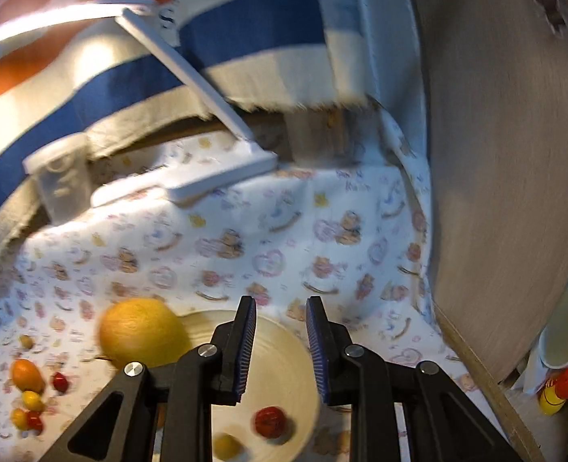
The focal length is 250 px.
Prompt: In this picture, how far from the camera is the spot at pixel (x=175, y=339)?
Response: Roughly 171 millimetres.

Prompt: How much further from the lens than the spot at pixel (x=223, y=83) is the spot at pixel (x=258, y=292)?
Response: My estimate is 80 millimetres.

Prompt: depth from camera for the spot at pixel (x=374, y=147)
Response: Somewhere near 302 millimetres.

